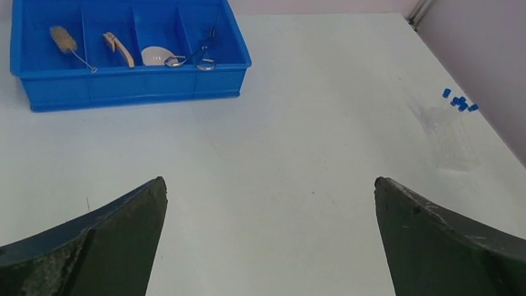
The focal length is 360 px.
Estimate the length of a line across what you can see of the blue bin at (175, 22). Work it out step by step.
Actual span ≈ 35.3 cm
Edges: (10, 47), (249, 57)
Apparent span = √((249 − 10)² + (57 − 47)²) = 239 px
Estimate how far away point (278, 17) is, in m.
0.835
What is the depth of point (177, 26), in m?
0.688
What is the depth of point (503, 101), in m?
0.878
